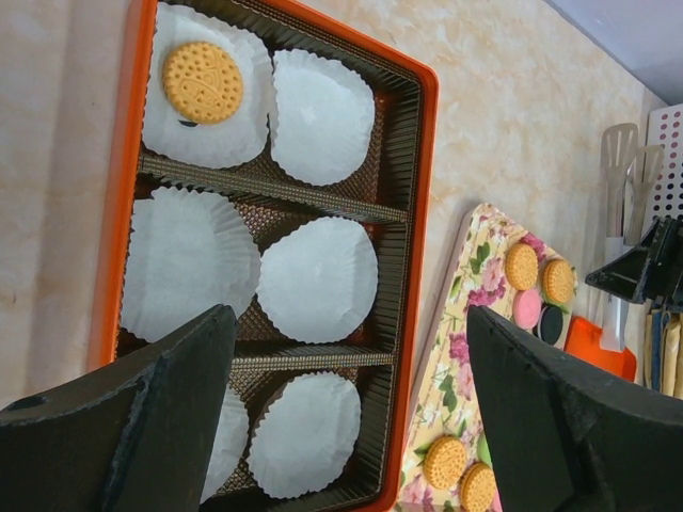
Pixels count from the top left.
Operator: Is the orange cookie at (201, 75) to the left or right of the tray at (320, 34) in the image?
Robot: left
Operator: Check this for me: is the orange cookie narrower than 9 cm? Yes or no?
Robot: yes
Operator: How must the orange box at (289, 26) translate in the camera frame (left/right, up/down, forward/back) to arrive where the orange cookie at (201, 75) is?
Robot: left 5.3 cm, down 3.3 cm, back 0.7 cm
